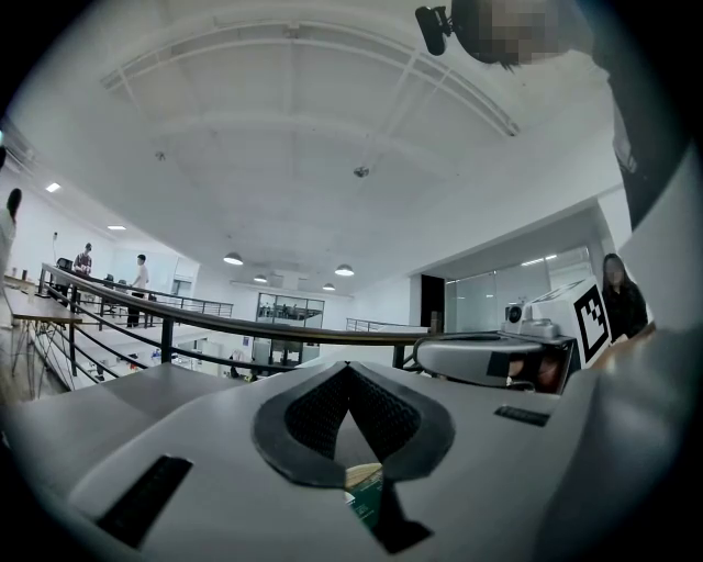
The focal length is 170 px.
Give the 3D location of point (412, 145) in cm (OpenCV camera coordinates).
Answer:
(100.9, -213.9, 206.0)

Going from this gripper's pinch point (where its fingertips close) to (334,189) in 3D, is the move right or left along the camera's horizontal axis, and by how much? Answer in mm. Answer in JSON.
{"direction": "left", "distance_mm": 293}

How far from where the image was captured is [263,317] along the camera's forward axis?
656.0 centimetres

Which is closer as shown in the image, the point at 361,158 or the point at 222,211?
the point at 361,158

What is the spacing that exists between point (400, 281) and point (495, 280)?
2459 mm

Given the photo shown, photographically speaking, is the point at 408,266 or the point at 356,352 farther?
the point at 408,266

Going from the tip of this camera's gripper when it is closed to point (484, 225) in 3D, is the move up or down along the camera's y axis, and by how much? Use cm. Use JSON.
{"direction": "up", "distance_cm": 84.9}

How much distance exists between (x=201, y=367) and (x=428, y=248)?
9.488 metres

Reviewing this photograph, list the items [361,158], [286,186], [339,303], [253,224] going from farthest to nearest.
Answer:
1. [339,303]
2. [253,224]
3. [286,186]
4. [361,158]

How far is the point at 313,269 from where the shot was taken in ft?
23.872

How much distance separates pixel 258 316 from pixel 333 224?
4959 mm

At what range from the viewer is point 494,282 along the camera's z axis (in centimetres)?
325.7

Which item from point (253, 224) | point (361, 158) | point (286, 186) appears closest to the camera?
point (361, 158)

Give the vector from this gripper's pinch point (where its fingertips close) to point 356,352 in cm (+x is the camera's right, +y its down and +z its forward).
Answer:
(12.3, 100.5, 225.7)

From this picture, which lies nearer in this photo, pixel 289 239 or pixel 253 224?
pixel 253 224

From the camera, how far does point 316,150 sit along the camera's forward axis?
2.363 metres

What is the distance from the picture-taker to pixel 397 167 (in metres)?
2.553

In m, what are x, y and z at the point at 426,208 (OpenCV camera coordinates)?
(1.641, -1.547, 3.094)

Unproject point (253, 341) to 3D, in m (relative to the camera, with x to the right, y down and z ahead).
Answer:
(-4.377, 2.775, 6.867)

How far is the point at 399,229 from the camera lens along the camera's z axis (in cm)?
409.8

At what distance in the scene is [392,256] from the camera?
14.185 ft

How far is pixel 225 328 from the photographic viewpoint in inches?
30.01

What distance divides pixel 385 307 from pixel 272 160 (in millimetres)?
4776

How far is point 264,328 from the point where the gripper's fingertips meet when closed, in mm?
861

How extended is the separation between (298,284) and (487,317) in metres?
6.823

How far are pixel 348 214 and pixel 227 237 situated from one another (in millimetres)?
4216

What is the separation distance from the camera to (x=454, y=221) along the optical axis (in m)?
2.419
